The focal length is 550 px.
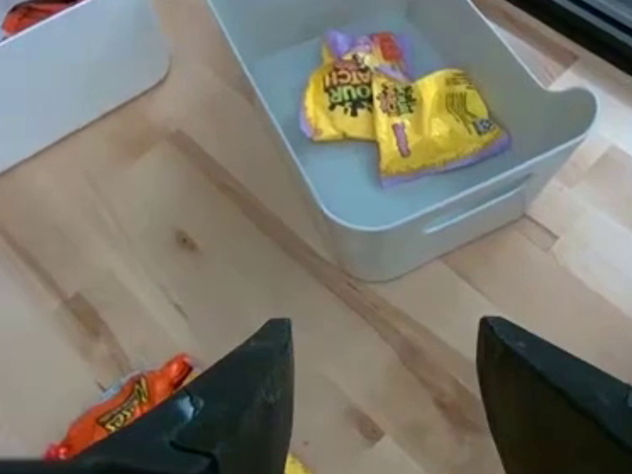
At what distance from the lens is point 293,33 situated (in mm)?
367

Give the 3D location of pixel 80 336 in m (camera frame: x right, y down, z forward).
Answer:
(-0.127, 0.054, 0.304)

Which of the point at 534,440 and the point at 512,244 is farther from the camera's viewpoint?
the point at 512,244

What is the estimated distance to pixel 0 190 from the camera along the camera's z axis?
352mm

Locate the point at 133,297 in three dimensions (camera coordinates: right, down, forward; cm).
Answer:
(-10.1, 3.3, 31.1)

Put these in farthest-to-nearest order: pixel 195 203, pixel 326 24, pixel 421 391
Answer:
1. pixel 326 24
2. pixel 195 203
3. pixel 421 391

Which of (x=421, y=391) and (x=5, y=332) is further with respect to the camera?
(x=5, y=332)

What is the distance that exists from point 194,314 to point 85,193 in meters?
0.109

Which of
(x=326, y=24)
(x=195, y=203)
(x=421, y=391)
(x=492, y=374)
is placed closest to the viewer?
(x=492, y=374)

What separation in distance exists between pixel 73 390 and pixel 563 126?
0.284 m

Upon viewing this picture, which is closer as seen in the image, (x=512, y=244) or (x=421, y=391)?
(x=421, y=391)

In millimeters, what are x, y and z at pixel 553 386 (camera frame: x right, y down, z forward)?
(35, 22, 78)

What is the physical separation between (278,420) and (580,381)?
4.5 centimetres

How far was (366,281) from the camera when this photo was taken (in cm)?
30.1

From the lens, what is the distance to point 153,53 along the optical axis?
0.356 m

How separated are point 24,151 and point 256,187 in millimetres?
147

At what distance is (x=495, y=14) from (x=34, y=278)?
13.40 inches

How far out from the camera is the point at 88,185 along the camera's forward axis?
0.347 metres

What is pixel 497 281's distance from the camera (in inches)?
11.60

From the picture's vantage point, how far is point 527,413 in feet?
0.285

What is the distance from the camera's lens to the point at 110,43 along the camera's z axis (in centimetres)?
32.9

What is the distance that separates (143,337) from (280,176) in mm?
121

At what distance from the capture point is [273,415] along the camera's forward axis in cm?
8.1
